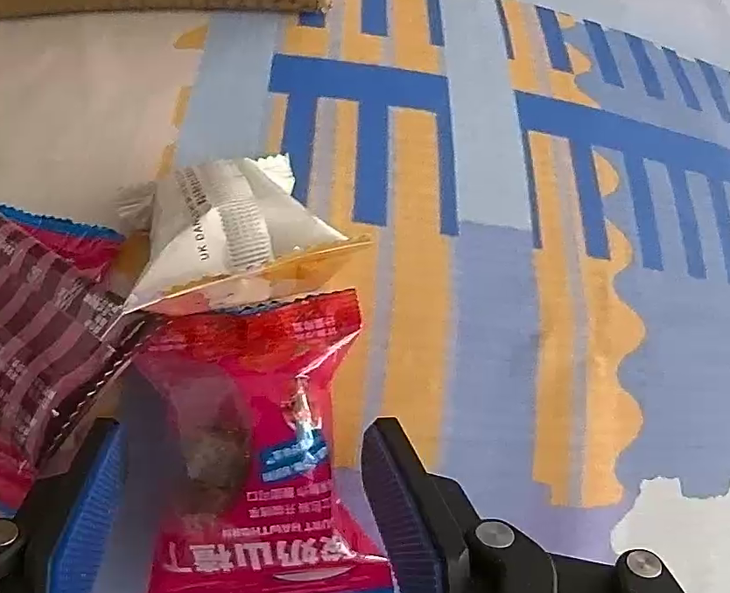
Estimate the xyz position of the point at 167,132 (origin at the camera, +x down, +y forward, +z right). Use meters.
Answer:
(-0.052, 0.155, -0.060)

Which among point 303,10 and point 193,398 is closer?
point 193,398

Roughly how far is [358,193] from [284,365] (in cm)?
6.6

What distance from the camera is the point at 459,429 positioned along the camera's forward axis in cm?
13.9

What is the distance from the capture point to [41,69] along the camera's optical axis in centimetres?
15.7

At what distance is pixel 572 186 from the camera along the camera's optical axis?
0.558 ft

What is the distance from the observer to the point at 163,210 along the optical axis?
4.36 inches

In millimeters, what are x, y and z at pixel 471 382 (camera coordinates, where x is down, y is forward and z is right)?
(23, 143, 29)

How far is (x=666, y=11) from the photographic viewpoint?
22.0 cm

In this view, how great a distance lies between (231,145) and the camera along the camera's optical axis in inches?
6.14

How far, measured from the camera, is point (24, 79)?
15.5 cm

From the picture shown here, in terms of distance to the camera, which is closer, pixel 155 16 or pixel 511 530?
pixel 511 530

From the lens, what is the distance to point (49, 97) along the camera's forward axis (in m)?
0.153

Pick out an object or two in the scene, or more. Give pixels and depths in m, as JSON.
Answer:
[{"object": "red hawthorn packet", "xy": [264, 461], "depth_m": 0.103}]

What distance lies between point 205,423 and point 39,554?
0.045 m

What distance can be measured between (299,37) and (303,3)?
1.3 cm

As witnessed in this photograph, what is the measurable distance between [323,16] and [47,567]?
0.189 m

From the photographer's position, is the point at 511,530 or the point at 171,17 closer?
the point at 511,530
